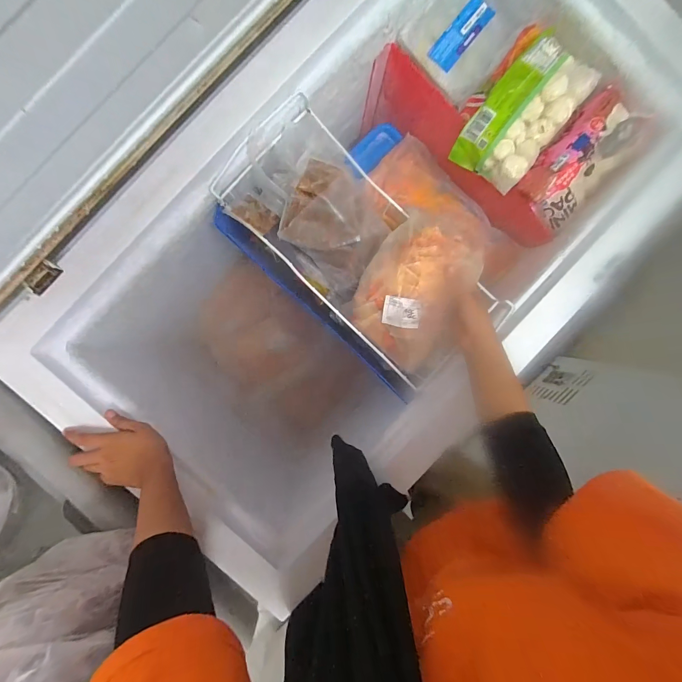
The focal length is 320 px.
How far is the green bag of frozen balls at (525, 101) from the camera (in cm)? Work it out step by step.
Edge pixels: (551, 30), (460, 167)
Real size ≈ 28.2 cm
Size in the image = √((551 − 460)² + (167 − 30)²) = 164 px
Distance = focal length × real size / size in the image = 320 × 28.2 / 164 = 55.0 cm
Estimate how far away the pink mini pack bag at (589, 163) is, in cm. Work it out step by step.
Edge pixels: (542, 222), (649, 116)
Real size ≈ 26.3 cm
Size in the image = √((649 − 542)² + (222 − 116)²) = 151 px
Distance = focal length × real size / size in the image = 320 × 26.3 / 151 = 55.7 cm
